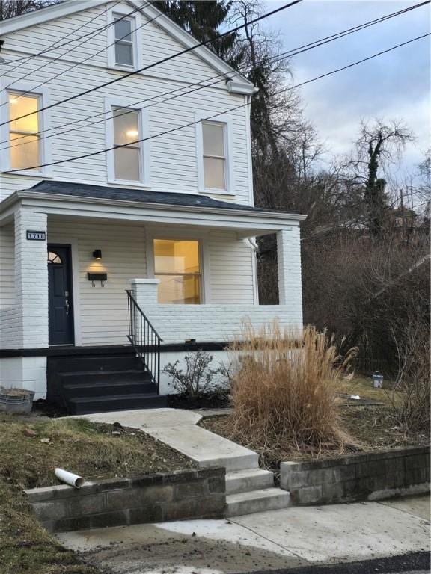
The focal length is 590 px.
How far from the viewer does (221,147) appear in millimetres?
13930

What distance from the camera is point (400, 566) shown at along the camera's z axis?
4.52 metres

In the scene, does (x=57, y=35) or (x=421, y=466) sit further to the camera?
(x=57, y=35)

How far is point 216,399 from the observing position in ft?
31.0

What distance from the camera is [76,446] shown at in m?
5.60

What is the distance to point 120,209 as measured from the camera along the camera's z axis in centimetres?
1053

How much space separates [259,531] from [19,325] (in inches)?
234

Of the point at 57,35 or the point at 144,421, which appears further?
the point at 57,35

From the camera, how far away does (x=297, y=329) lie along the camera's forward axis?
285 inches

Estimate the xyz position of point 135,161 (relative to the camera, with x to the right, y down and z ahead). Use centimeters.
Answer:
(-175, -278, 1291)

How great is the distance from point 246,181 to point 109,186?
3.42 m

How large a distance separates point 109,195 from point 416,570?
823 centimetres

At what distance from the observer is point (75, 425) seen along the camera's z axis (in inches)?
252

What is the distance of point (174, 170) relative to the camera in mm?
13172

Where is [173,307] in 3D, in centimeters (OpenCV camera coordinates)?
(-74, 37, 1045)

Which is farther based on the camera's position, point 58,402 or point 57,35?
point 57,35

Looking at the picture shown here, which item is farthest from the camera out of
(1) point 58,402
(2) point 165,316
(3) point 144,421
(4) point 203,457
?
(2) point 165,316

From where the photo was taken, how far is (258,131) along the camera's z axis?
2556 centimetres

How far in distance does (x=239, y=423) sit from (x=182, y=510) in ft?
6.04

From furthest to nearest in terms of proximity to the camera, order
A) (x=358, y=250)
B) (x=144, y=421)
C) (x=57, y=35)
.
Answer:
(x=358, y=250) → (x=57, y=35) → (x=144, y=421)

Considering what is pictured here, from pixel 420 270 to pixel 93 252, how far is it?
26.5ft

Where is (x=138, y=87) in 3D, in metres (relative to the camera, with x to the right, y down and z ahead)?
(-1.70, -4.44, 13.01)

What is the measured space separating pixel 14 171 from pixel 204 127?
4654 mm
